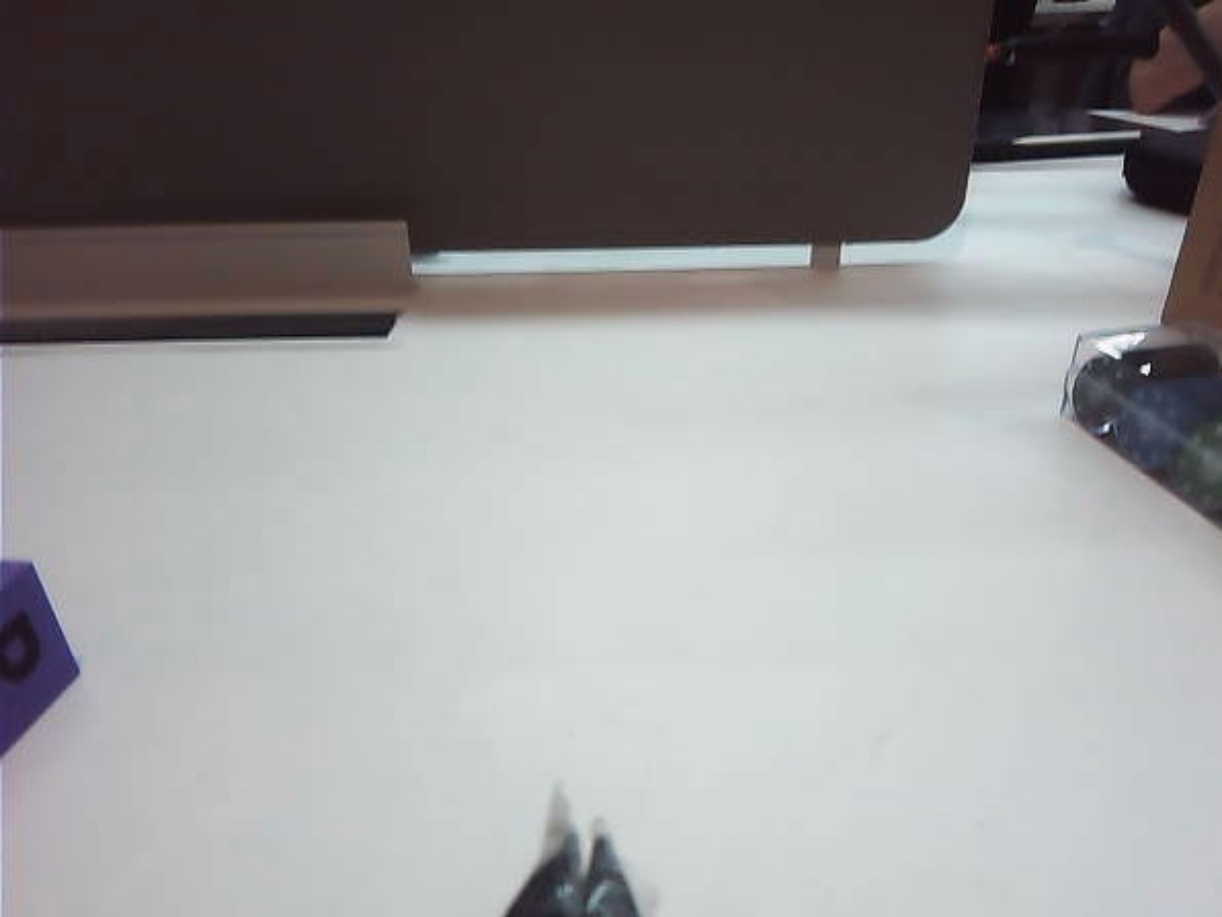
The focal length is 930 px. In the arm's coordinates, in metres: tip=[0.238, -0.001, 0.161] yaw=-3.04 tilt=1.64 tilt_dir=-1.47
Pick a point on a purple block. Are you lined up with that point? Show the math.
Purple block: pixel (37, 665)
Where the gripper would land if lowered vertically: below the picture
Error right in the picture ≈ -0.212 m
Error up in the picture ≈ 0.183 m
Picture right, in the arm's axes = (cos(yaw), sin(yaw)) = (cos(-3.04), sin(-3.04)) = (-0.995, -0.101)
Picture up, in the arm's axes = (-sin(yaw), cos(yaw)) = (0.101, -0.995)
Move = error right × picture right + error up × picture up = -0.212 × (-0.995, -0.101) + 0.183 × (0.101, -0.995) = (0.229, -0.161) m
Target = tip + move = (0.238, -0.001) + (0.229, -0.161) = (0.467, -0.162) m
Length of the move = √(0.229² + (-0.161)²) = 0.280 m
Lined up (within 0.02 m)? 0.280 ≥ 0.02, so no
